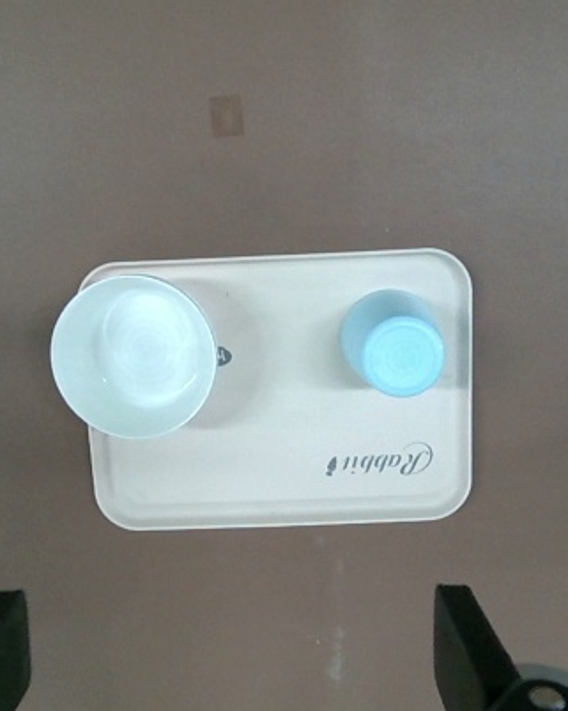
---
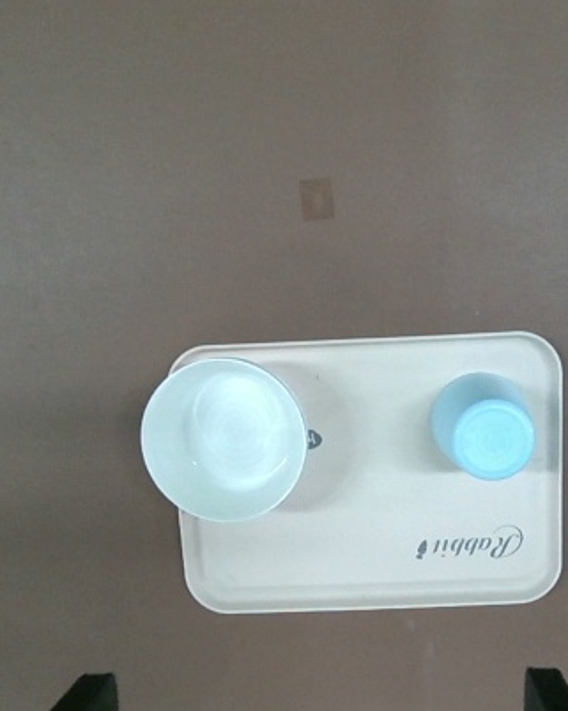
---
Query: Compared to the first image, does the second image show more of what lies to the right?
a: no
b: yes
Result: a: no
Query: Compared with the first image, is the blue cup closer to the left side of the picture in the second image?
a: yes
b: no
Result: b: no
